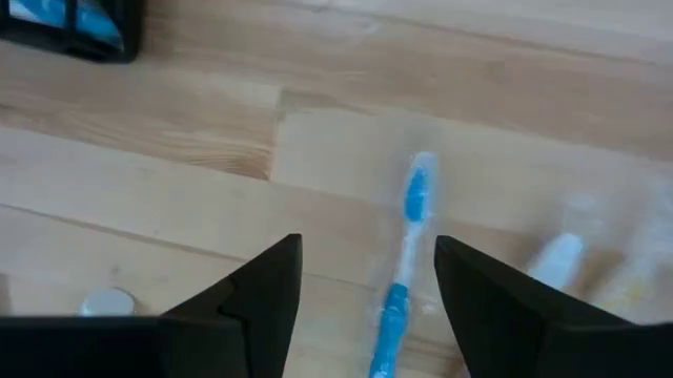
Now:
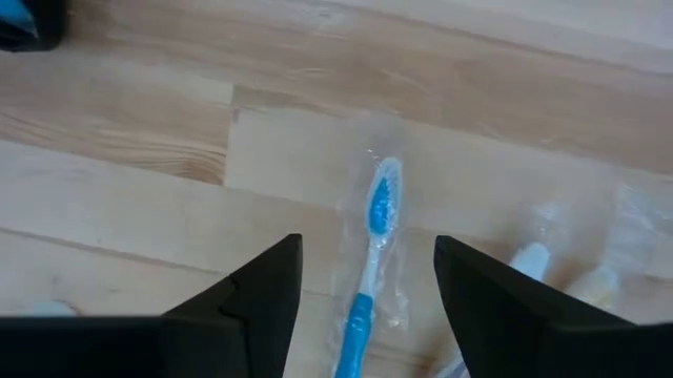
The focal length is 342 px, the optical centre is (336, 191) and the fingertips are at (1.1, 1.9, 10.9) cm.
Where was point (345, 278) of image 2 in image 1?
[380, 269]
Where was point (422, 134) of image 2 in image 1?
[455, 131]
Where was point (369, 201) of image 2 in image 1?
[404, 193]
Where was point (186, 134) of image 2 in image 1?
[236, 134]
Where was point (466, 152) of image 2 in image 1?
[496, 147]
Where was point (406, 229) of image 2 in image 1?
[440, 220]
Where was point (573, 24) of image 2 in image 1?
[594, 25]
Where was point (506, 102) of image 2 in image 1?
[532, 100]
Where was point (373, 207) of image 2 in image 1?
[409, 199]
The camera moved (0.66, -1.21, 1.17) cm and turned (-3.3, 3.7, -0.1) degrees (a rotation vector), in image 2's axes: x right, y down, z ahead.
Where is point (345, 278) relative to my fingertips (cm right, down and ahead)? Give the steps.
Same point in image 1: (380, 269)
Lens distortion: small
Corrected for the turn = (380, 269) rotated by (3.3, -3.7, 0.1) degrees = (357, 248)
Disparity in y = 248 - 278 = -30 px
Pixels from centre = 248 - 191 = 57 px
Depth = (focal length * move down - pixels from centre * move ahead) / disparity = (342 * (-1.21) - 57 * 1.17) / (-30) = (-413.82 - 66.69) / (-30) = -480.51 / (-30) = 16.0 cm
Right of the camera = (x - centre x) * depth / focal length = (345 - 336) * 16.0 / 342 = 0.4 cm
Down from the camera = (y - centre y) * depth / focal length = (278 - 191) * 16.0 / 342 = 4.1 cm
Offset = (right, down, depth) - fingertips = (0.4, 4.1, 16.0) - (1.1, 1.9, 10.9) = (-0.7, 2.2, 5.1) cm
Between the fingers? no
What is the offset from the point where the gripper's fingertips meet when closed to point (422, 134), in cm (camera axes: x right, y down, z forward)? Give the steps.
Same point in image 1: (455, 131)
Lens distortion: small
Corrected for the turn = (455, 131) rotated by (3.3, -3.7, 0.1) degrees = (432, 112)
Disparity in y = 112 - 134 = -22 px
Pixels from centre = 112 - 191 = -79 px
Depth = (focal length * move down - pixels from centre * move ahead) / disparity = (342 * (-1.21) - (-79) * 1.17) / (-22) = (-413.82 - (-92.43)) / (-22) = -321.39 / (-22) = 14.6 cm
Right of the camera = (x - centre x) * depth / focal length = (422 - 336) * 14.6 / 342 = 3.7 cm
Down from the camera = (y - centre y) * depth / focal length = (134 - 191) * 14.6 / 342 = -2.4 cm
Offset = (right, down, depth) - fingertips = (3.7, -2.4, 14.6) - (1.1, 1.9, 10.9) = (2.6, -4.3, 3.7) cm
Between the fingers? no
